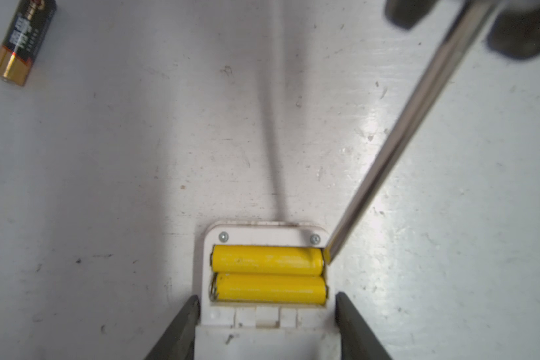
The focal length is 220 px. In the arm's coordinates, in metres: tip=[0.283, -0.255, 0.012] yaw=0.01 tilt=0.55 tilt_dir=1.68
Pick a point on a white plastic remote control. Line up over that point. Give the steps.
White plastic remote control: at (264, 236)
Spot straight below the gripper: (255, 306)
Gap right in the picture ≈ 0.003 m
Gap up in the picture ≈ 0.028 m
Picture right, in the arm's axes = (cos(yaw), sin(yaw)) = (cos(0.01), sin(0.01)) = (1.000, 0.010)
Picture up, in the arm's axes = (-sin(yaw), cos(yaw)) = (-0.010, 1.000)
Move = gap right · picture right + gap up · picture up = 0.003 · (1.000, 0.010) + 0.028 · (-0.010, 1.000) = (0.003, 0.028) m
Target = tip + move = (0.283, -0.255) + (0.003, 0.028) = (0.286, -0.227) m
Distance to move = √(0.003² + 0.028²) = 0.028 m
Already lined up (within 0.02 m)? 0.028 ≥ 0.02, so no
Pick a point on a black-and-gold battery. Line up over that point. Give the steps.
Black-and-gold battery: at (23, 34)
Spot straight below the gripper: (255, 306)
Gap right in the picture ≈ -0.107 m
Gap up in the picture ≈ 0.112 m
Picture right, in the arm's axes = (cos(yaw), sin(yaw)) = (cos(0.01), sin(0.01)) = (1.000, 0.010)
Picture up, in the arm's axes = (-sin(yaw), cos(yaw)) = (-0.010, 1.000)
Move = gap right · picture right + gap up · picture up = -0.107 · (1.000, 0.010) + 0.112 · (-0.010, 1.000) = (-0.108, 0.111) m
Target = tip + move = (0.283, -0.255) + (-0.108, 0.111) = (0.175, -0.144) m
Distance to move = √((-0.108)² + 0.111²) = 0.155 m
Already lined up (within 0.02 m)? 0.155 ≥ 0.02, so no
